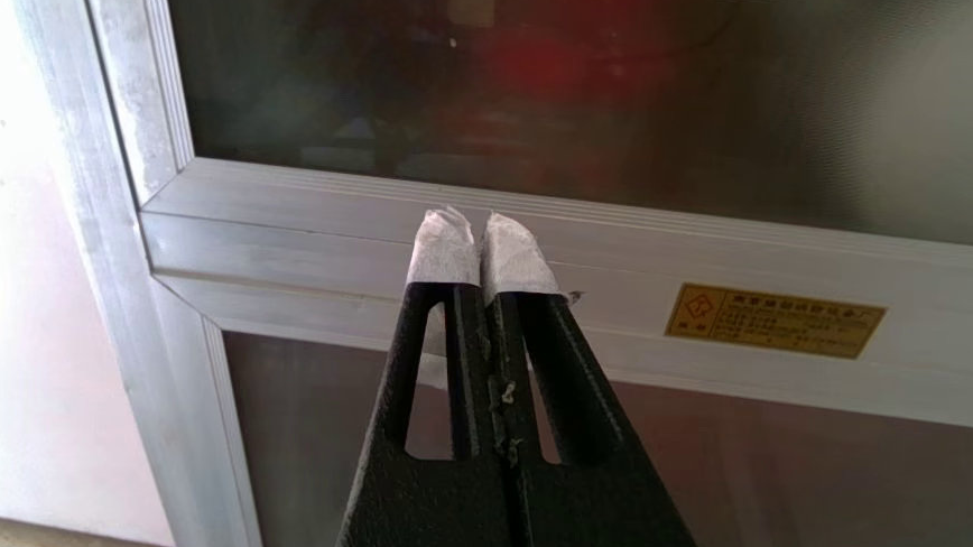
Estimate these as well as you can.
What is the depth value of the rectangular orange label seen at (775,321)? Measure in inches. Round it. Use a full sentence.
The rectangular orange label seen at (775,321) has a depth from the camera of 14 inches.
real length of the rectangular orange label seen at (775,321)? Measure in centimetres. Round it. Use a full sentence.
Taking its longest dimension, the rectangular orange label seen at (775,321) measures about 9 centimetres.
